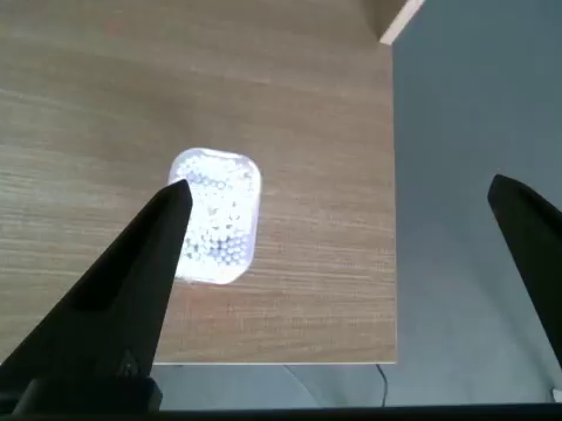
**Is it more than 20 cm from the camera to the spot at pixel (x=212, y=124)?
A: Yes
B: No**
A

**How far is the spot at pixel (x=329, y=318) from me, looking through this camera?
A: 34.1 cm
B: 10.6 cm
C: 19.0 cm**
A

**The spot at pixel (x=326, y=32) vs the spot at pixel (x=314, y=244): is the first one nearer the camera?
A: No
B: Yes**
A

